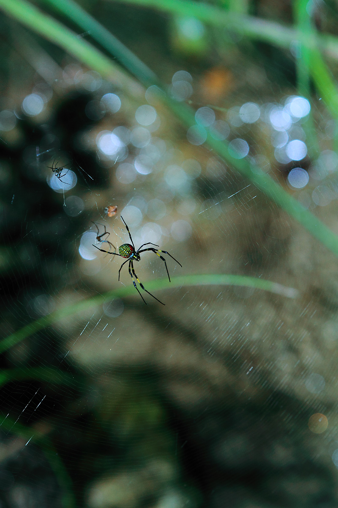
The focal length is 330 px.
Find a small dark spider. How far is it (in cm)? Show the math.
Location: (135, 256)
Opposite edges: (121, 216), (164, 304)
Apparent size = √((164 - 121)² + (304 - 216)²) = 98 px
Actual size ≈ 5.8 cm
Distance from the camera = focal length · actual size / apparent size = 330 · 5.8 / 98 = 19.5 cm
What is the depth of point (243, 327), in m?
0.220
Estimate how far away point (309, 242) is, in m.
0.225
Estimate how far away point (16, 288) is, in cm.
21.9
